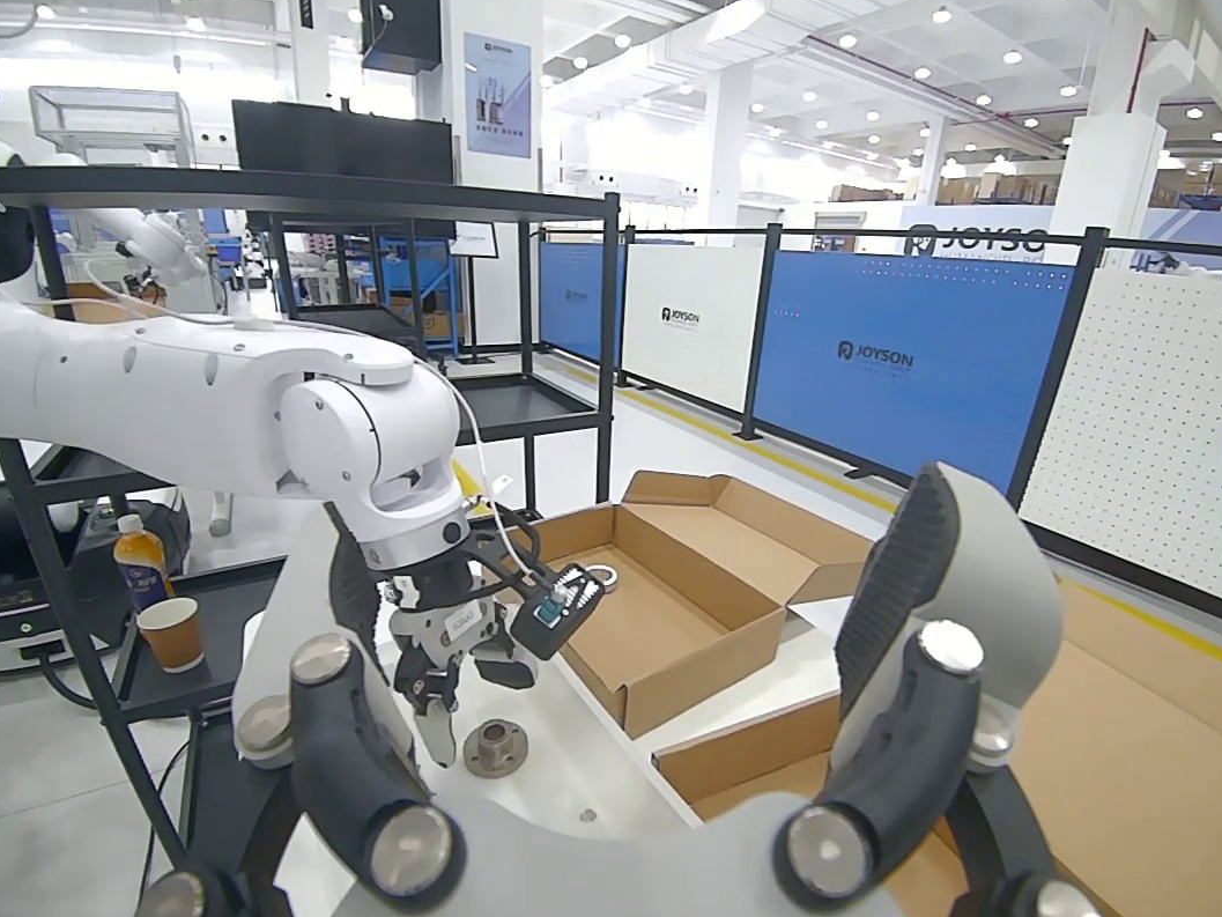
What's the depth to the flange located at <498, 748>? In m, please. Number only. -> 0.437
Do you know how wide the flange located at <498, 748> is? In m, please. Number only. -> 0.052
